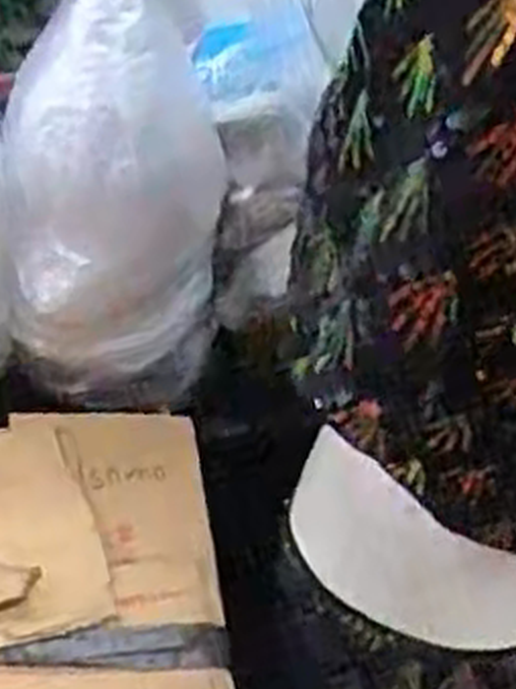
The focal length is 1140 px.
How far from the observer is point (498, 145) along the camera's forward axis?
0.377 m

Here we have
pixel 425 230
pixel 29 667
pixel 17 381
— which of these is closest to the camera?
pixel 425 230

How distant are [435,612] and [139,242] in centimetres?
27.4

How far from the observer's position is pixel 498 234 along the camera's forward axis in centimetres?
40.1

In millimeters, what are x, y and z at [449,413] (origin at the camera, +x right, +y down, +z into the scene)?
(85, 31, 523)

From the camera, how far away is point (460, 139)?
38.2cm

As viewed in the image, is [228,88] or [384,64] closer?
[384,64]

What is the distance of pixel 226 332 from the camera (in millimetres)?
778

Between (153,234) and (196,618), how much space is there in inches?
9.04

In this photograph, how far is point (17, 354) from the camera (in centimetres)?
74.4

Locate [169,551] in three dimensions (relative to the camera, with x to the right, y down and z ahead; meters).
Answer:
(-0.053, 0.124, 0.679)

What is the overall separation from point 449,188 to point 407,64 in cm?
4.8

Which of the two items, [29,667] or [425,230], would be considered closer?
[425,230]

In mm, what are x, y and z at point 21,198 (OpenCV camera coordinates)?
(-139, -86, 656)

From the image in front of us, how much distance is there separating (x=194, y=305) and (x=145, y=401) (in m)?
0.080

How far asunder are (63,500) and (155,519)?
0.057 metres

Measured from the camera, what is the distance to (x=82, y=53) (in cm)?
64.1

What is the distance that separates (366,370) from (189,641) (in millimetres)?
235

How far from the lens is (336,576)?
648mm

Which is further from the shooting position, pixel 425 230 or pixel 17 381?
pixel 17 381

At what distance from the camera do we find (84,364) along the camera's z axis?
76.3cm

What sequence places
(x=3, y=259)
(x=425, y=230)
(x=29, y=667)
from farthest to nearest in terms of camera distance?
(x=3, y=259), (x=29, y=667), (x=425, y=230)

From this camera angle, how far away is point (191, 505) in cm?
71.1
